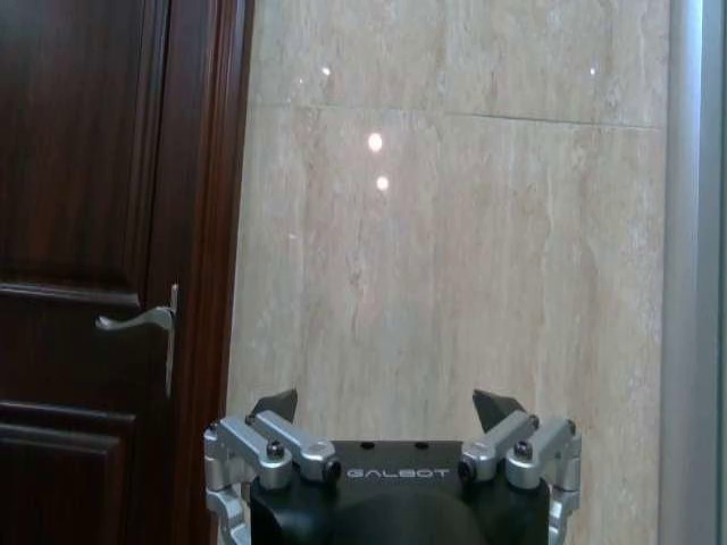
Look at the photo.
The range from the camera to the handle at <159, 318> is 50.5 centimetres.
As the crow flies, the handle at <159, 318> to the spot at pixel <55, 143> is 29.2 centimetres.
The spot at pixel <623, 185> lies at a distance from the spot at pixel <287, 193> of about 38.1 centimetres.
The estimated distance from the spot at pixel <446, 120> to the spot at pixel <527, 253> is 14.7 centimetres.
The segment joining the spot at pixel <233, 67> and the spot at pixel <181, 360> has a length of 26.6 centimetres.
Of the spot at pixel <287, 193> and the spot at pixel <55, 143>, the one in front from the camera's view is the spot at pixel <287, 193>.
